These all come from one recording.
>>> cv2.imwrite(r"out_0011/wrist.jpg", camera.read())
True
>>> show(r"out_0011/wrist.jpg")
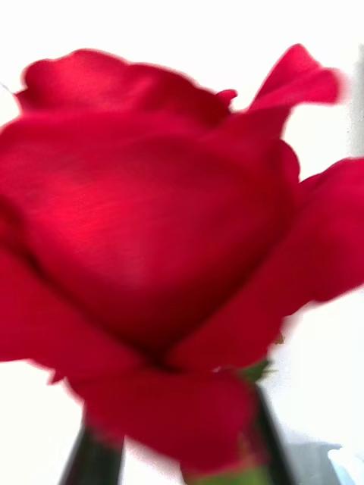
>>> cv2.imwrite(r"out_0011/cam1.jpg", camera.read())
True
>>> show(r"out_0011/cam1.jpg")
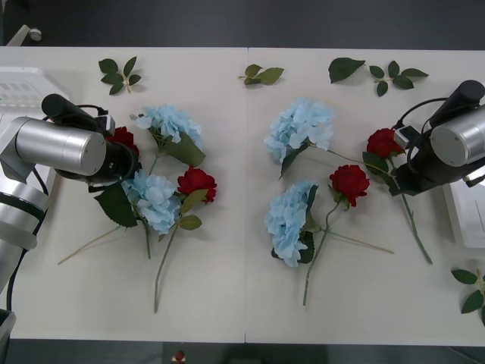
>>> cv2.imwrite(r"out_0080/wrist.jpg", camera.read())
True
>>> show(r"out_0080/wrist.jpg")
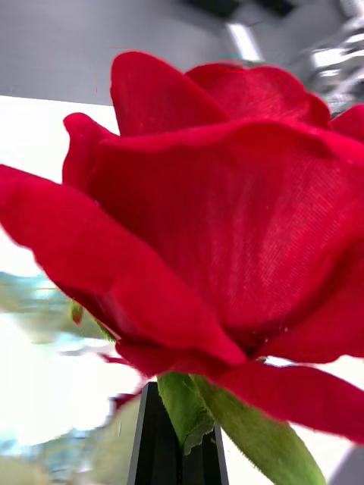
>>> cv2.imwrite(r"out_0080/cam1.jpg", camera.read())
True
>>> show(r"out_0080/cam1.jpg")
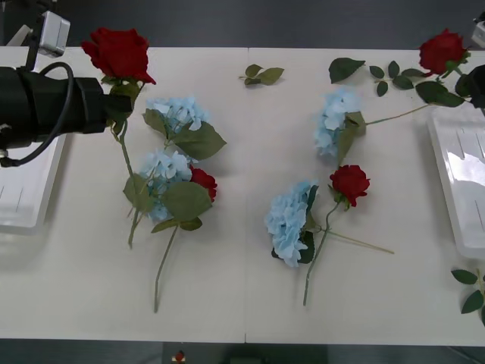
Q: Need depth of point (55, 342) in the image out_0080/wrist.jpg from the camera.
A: 34.5 cm
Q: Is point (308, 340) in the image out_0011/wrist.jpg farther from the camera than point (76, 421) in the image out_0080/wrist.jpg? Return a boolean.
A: false
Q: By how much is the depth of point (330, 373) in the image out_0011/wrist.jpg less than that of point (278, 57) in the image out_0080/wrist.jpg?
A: 276.7 cm
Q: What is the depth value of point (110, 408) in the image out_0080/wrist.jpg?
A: 35.3 cm
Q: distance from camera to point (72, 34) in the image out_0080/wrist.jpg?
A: 152.2 cm
